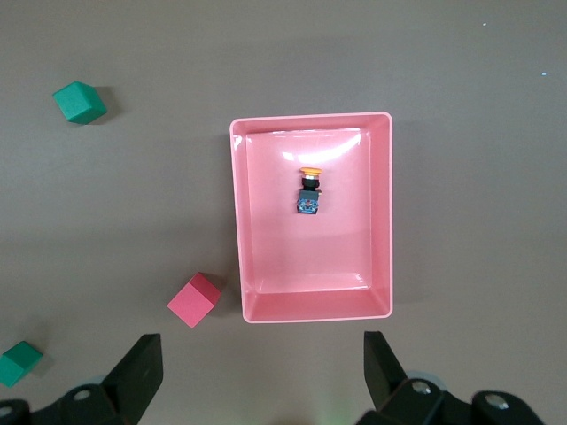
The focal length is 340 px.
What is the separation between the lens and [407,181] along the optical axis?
1.996ft

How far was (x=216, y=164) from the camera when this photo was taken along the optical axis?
0.611m

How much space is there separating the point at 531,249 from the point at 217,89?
634 millimetres

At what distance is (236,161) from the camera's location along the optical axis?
1.701 ft

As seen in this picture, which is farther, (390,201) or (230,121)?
(230,121)

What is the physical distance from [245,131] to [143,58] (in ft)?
0.720

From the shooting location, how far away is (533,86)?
1.903 ft

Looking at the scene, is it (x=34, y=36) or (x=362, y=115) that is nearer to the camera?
(x=362, y=115)

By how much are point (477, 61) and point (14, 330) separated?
38.99 inches

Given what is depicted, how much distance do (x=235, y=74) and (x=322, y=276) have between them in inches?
15.39

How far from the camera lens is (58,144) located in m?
0.610

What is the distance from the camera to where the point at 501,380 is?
66.3 centimetres

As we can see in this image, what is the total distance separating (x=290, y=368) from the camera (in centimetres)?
66.7

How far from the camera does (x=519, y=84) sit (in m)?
0.580

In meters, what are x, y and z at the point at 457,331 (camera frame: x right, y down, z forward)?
(0.328, 0.225, 0.649)

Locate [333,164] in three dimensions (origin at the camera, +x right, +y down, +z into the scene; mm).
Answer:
(84, -88, 606)

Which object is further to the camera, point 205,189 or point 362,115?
point 205,189
